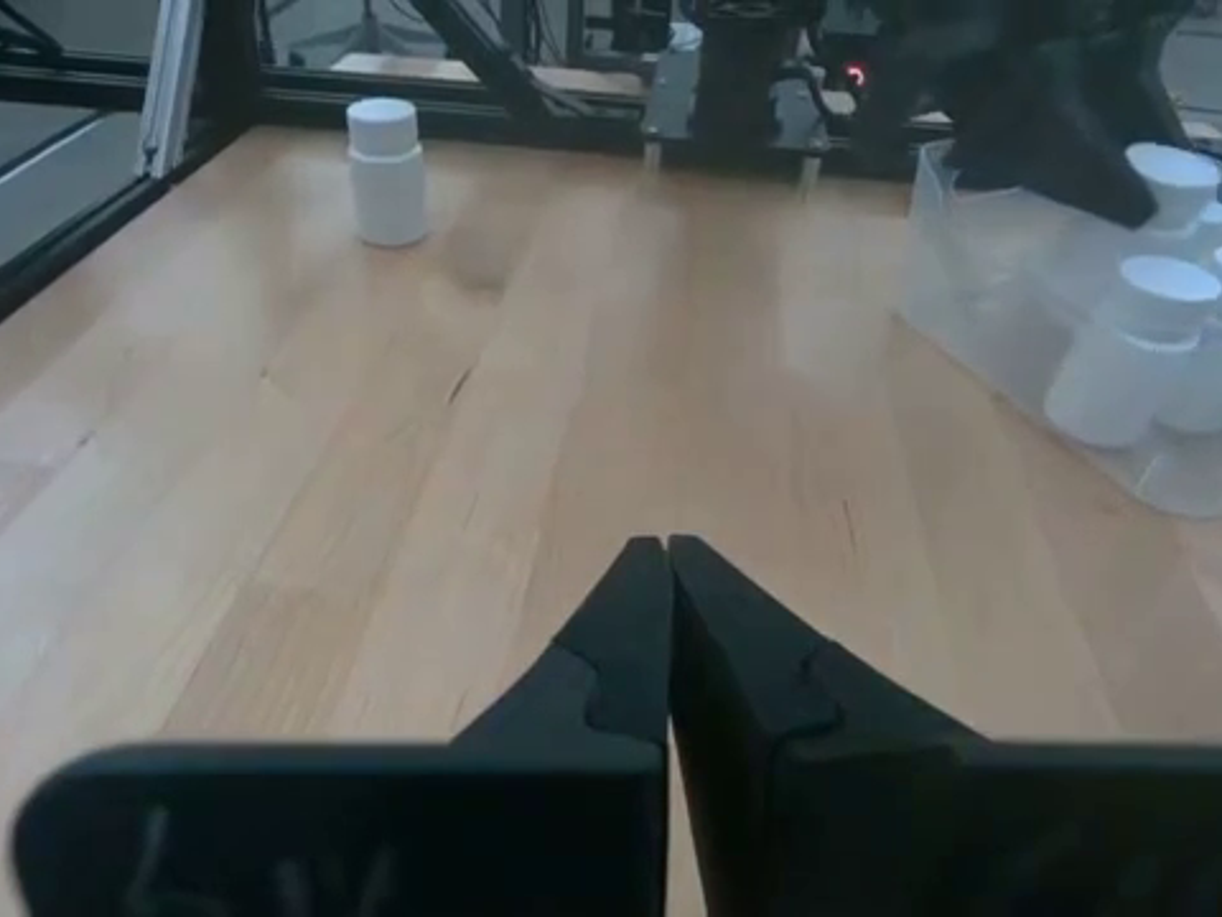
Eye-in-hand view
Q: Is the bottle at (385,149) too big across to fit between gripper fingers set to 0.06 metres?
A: No.
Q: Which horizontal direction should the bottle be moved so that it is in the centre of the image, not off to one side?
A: Right.
